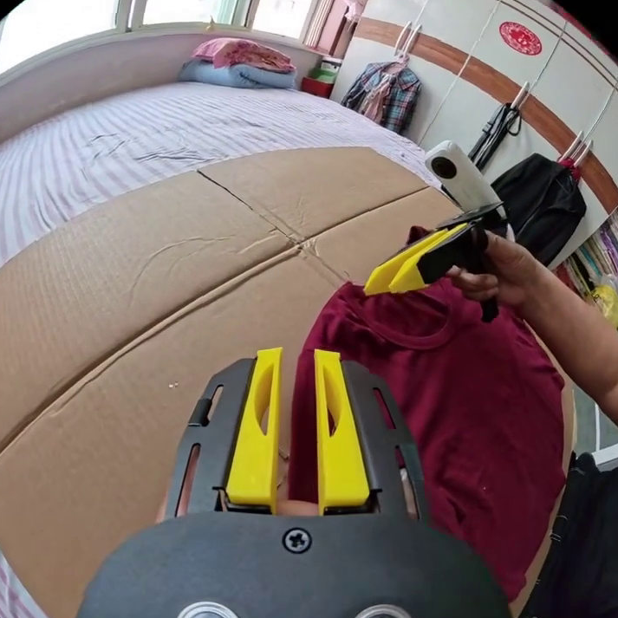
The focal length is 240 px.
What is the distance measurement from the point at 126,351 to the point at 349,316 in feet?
0.839

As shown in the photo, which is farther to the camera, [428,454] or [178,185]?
[178,185]

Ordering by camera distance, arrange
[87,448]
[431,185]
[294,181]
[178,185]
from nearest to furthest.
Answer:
[87,448] → [178,185] → [294,181] → [431,185]

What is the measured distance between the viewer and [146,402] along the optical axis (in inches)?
7.33

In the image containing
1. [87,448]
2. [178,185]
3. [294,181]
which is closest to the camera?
[87,448]

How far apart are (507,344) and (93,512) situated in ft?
2.286

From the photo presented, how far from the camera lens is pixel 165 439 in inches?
6.85

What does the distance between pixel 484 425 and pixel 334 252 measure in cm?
35.7

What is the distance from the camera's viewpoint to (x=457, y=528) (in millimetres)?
190

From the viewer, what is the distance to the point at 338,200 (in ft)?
1.649

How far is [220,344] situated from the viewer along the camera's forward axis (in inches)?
9.68

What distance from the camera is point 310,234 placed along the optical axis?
15.81 inches

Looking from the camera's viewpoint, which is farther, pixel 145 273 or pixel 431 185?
pixel 431 185

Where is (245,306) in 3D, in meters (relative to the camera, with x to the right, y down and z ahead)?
(-0.074, -0.004, 0.283)

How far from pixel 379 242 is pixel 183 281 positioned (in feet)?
1.150

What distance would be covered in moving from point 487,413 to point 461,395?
67mm

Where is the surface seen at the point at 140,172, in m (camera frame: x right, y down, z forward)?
(-0.373, -0.335, 0.445)

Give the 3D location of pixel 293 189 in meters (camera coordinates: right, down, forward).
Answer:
(-0.028, -0.244, 0.474)

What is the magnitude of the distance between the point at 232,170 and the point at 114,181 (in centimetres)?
27.1

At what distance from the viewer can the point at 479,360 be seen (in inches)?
14.15

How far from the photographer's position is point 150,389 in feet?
0.637

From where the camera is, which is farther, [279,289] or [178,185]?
[178,185]

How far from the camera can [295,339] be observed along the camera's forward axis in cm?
27.8
